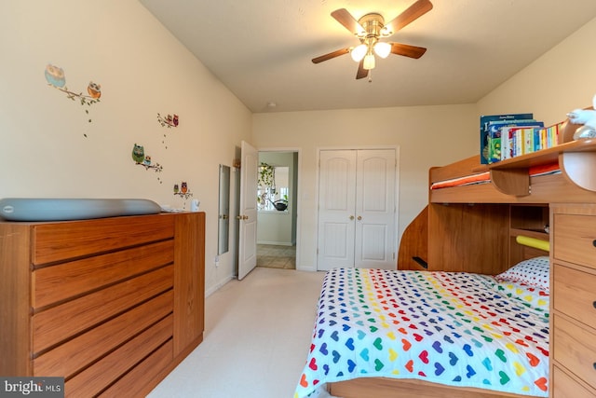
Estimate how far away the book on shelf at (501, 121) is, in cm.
133.0
